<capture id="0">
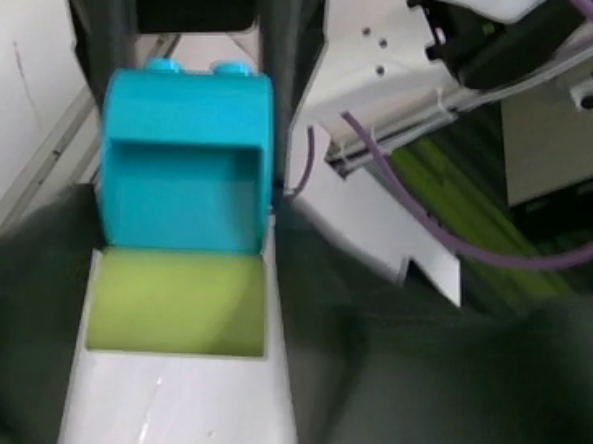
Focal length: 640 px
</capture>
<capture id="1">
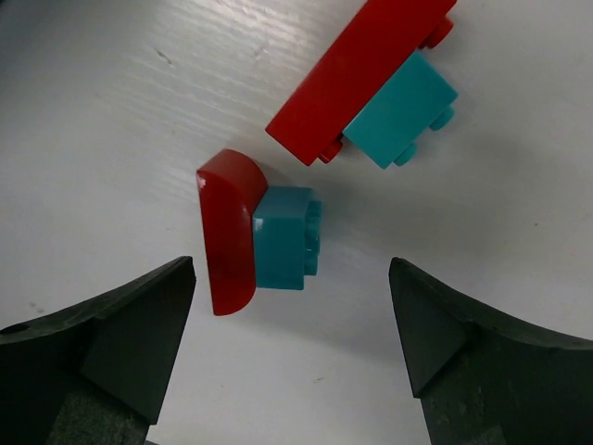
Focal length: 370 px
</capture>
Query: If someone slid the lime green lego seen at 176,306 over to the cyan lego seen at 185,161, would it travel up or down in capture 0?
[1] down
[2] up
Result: 2
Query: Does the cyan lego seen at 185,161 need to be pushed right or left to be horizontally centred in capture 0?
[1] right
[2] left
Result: 1
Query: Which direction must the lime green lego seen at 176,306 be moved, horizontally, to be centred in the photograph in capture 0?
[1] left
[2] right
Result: 2
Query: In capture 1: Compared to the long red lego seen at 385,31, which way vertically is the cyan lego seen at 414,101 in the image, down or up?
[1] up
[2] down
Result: 2
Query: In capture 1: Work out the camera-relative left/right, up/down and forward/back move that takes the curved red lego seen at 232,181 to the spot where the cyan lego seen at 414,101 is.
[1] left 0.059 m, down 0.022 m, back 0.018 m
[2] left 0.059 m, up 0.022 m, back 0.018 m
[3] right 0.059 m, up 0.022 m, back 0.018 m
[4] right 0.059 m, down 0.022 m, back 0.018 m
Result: 3
